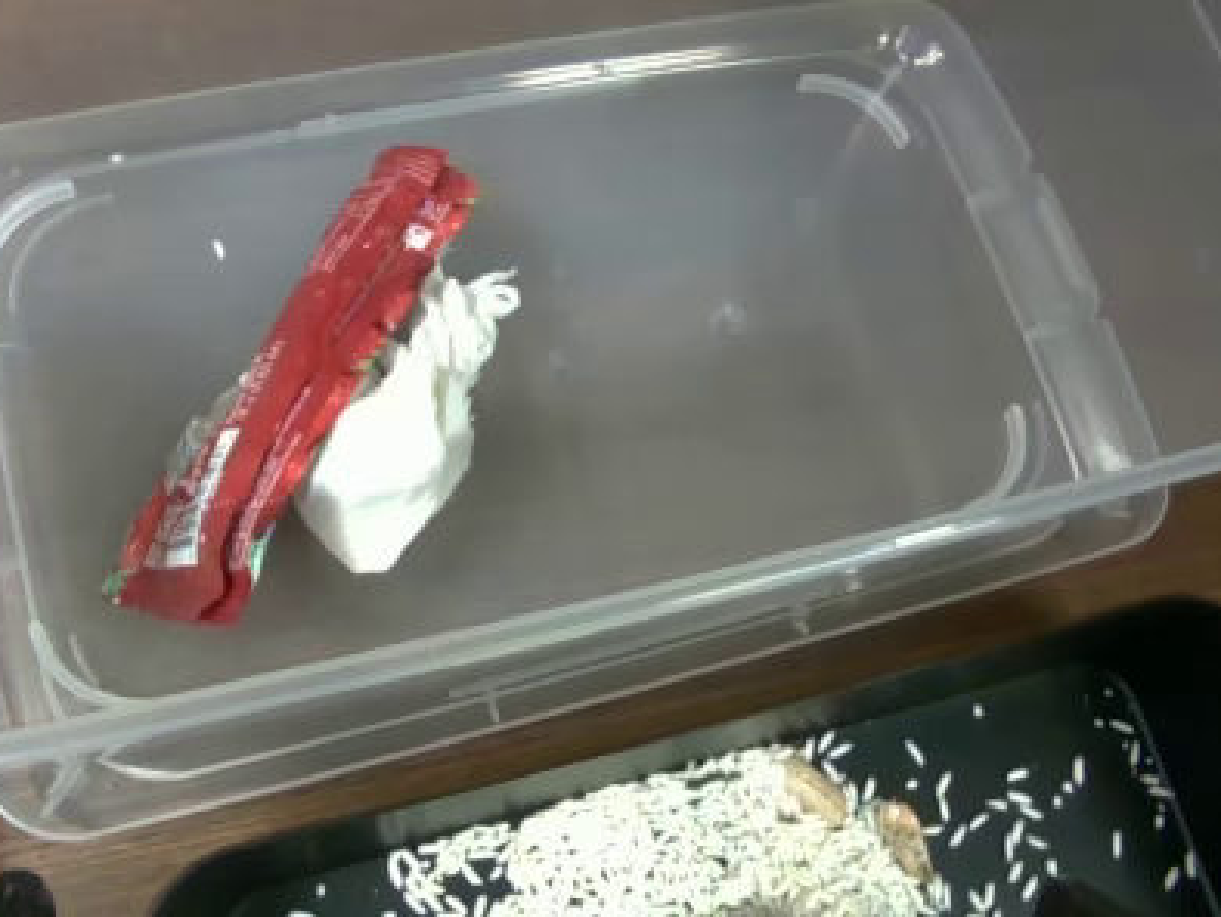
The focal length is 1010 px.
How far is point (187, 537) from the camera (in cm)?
21.1
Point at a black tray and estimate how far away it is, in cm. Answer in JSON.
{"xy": [1157, 683], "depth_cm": 26.2}
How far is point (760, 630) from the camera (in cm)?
26.0
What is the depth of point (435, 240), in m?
0.245
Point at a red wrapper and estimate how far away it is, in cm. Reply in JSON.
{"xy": [187, 568], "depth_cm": 20.9}
